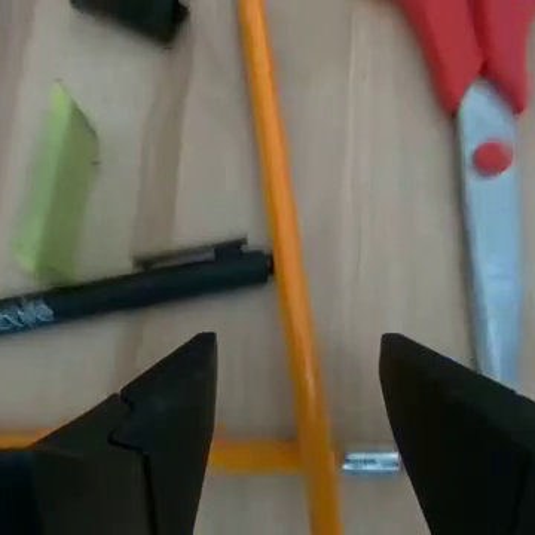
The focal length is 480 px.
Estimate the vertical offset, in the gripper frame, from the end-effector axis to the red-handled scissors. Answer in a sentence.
For the arm to point straight at the red-handled scissors, its up/down shift in the gripper's own frame is 44 mm up.
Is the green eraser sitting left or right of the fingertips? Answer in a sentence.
The side of the gripper that the green eraser is on is the left.
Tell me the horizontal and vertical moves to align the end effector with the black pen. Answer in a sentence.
The end effector points straight at the black pen after shifting 66 mm left and 3 mm up.
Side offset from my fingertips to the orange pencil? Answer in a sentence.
With respect to the gripper tips, the lateral displacement of the orange pencil is 4 mm left.
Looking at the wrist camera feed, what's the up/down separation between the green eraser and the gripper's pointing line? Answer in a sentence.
For the arm to point straight at the green eraser, its up/down shift in the gripper's own frame is 36 mm up.
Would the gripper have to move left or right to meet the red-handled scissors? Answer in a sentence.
Horizontally, the red-handled scissors are offset from the gripper to the right.
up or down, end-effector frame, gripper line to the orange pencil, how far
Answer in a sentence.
Relative to where the jaws point in the wrist view, the orange pencil is 14 mm up.
